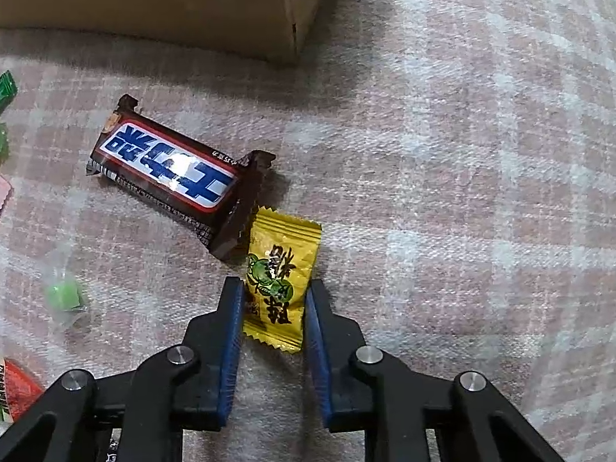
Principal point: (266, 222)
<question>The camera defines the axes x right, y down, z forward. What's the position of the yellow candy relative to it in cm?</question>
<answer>(0.3, 2.6, 11.0)</answer>
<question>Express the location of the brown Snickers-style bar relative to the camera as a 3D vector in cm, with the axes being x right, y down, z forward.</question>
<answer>(-3.3, -0.8, 11.7)</answer>
